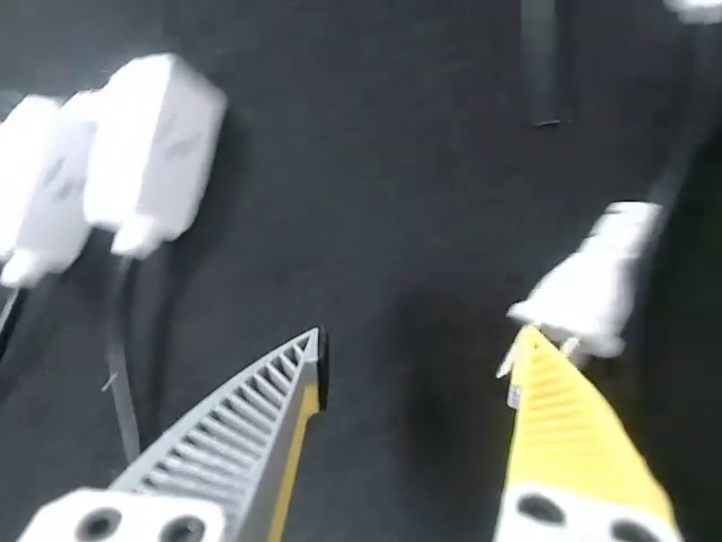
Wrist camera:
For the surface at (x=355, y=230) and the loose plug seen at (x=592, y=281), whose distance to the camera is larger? surface at (x=355, y=230)
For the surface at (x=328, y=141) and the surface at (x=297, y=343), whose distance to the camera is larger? surface at (x=328, y=141)
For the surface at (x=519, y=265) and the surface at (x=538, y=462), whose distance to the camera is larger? surface at (x=519, y=265)
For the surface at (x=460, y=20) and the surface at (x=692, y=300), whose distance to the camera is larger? surface at (x=460, y=20)
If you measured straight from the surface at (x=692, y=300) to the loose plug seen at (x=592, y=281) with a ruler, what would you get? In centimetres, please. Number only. 2.6
